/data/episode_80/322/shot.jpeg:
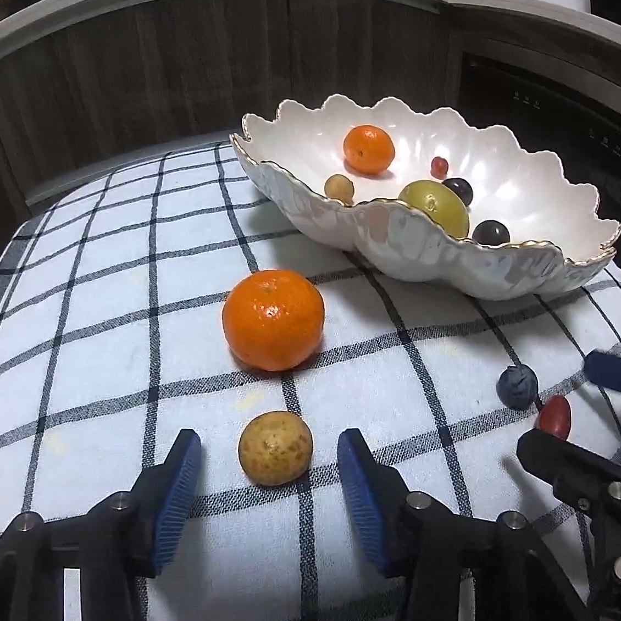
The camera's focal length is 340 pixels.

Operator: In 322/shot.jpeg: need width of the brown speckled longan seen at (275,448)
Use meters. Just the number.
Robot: 0.025
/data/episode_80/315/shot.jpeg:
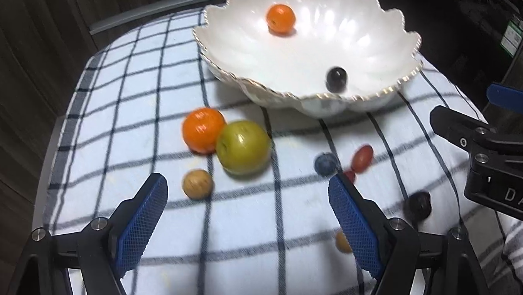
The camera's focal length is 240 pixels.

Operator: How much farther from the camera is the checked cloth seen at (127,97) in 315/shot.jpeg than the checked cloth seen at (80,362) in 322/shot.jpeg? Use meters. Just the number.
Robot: 0.139
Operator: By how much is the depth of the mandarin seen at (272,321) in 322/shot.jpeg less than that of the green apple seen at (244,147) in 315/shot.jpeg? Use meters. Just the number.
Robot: 0.059
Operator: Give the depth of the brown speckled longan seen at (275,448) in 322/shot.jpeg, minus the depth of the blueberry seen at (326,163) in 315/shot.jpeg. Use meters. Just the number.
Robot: -0.095
